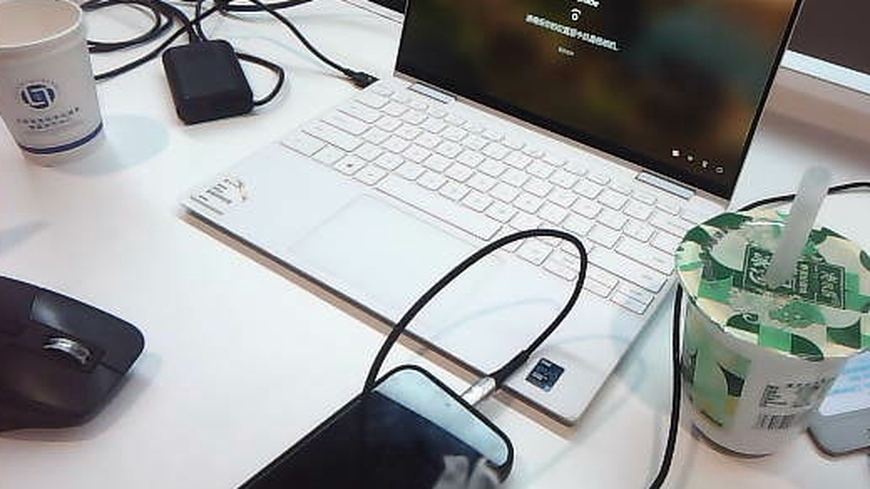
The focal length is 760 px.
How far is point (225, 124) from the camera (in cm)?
57.1
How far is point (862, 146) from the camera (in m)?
0.589
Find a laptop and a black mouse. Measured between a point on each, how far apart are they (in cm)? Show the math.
Laptop: pixel (603, 2), depth ≈ 53.4 cm
Black mouse: pixel (61, 354), depth ≈ 35.7 cm
Difference in the image plane ≈ 34.0 cm
Depth difference = 53.4 - 35.7 = 17.7 cm
Total distance = √(difference in the image plane² + depth difference²) = √(34.0² + 17.7²) = 38.3 cm
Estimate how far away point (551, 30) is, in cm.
55.7
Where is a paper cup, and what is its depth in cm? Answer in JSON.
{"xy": [42, 81], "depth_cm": 48.1}
